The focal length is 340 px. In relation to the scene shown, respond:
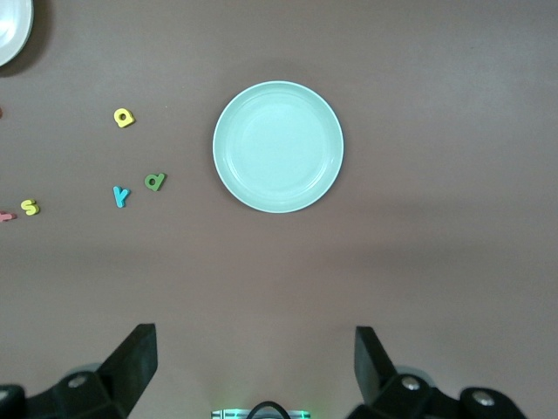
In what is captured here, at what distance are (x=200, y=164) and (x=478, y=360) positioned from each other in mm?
634

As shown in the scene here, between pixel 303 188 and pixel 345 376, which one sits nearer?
pixel 303 188

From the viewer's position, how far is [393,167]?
1.798 feet

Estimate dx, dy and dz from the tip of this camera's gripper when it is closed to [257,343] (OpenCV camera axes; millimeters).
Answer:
(-33, 188, 464)

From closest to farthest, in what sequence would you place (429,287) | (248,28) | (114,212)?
(248,28)
(114,212)
(429,287)

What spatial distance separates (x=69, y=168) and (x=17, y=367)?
405 millimetres

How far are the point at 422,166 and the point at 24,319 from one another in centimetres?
74.8

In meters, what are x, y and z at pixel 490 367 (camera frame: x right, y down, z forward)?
(0.407, 0.305, 0.650)

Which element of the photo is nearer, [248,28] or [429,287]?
[248,28]

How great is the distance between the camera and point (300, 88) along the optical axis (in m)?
0.494

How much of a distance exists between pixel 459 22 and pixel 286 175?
13.47 inches

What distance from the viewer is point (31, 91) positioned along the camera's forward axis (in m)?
0.509

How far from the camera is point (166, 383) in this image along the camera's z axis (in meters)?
0.647

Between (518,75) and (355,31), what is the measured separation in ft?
0.864

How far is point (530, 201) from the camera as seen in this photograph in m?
0.567

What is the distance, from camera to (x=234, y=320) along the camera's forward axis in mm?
615

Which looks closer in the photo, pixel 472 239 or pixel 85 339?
pixel 472 239

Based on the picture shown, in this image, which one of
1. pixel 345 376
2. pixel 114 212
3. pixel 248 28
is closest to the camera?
pixel 248 28

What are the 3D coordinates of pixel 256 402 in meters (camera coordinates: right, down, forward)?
(-0.048, 0.379, 0.663)

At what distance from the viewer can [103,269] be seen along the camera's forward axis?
0.586 meters

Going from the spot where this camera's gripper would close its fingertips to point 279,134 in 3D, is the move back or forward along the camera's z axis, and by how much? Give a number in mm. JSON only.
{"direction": "forward", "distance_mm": 364}

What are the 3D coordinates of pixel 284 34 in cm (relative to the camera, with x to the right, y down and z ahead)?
(0.5, -26.0, 49.5)

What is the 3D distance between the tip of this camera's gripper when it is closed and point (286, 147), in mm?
403

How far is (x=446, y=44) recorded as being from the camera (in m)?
0.503

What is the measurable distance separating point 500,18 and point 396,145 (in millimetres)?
233

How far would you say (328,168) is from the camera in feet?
1.744

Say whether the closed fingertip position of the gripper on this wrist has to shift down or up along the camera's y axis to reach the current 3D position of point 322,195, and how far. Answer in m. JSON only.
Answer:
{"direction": "up", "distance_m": 0.085}
